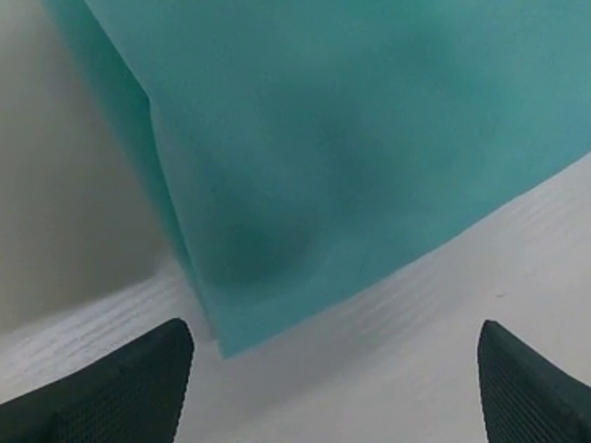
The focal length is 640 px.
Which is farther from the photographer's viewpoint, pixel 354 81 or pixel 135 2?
pixel 354 81

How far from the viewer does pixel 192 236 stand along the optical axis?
6.36 inches

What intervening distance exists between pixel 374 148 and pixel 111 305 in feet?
0.263

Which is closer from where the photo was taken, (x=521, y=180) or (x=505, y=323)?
(x=521, y=180)

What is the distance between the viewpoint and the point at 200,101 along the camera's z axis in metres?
0.153

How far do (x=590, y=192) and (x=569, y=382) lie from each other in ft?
0.485

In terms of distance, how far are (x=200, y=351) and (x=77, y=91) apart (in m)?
0.076

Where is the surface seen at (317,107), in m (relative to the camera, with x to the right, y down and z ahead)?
(0.006, -0.029, 0.166)

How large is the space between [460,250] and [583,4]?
0.083m

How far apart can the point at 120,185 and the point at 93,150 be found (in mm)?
11

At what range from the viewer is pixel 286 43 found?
0.520 ft

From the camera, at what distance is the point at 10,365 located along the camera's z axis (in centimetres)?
15.9

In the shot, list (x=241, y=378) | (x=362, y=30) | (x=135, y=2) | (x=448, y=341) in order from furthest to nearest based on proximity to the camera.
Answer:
(x=448, y=341) > (x=241, y=378) > (x=362, y=30) > (x=135, y=2)

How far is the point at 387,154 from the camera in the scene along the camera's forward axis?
6.95 inches

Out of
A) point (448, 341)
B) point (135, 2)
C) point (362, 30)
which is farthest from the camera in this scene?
point (448, 341)

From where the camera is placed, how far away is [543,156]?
0.197 m

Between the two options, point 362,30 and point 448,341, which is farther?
point 448,341

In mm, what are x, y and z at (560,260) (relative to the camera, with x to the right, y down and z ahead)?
(101, 15, 233)

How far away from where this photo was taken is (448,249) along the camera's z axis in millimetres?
208

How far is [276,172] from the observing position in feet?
0.538

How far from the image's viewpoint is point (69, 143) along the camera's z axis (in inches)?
5.92

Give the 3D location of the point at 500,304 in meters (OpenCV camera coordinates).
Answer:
(0.075, 0.030, 0.227)

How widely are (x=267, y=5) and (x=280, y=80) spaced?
0.017 m
